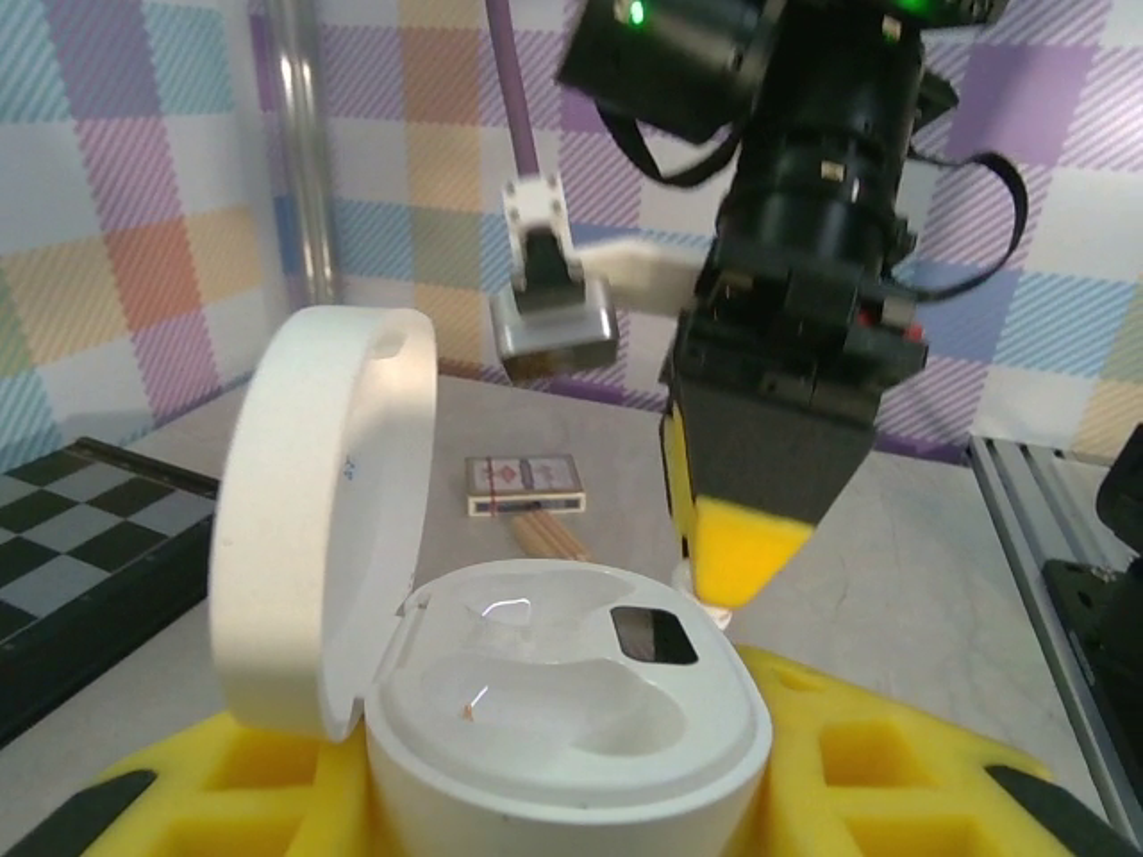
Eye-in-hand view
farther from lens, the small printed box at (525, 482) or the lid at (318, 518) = small printed box
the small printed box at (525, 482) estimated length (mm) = 86
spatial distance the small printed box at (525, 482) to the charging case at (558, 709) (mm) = 479
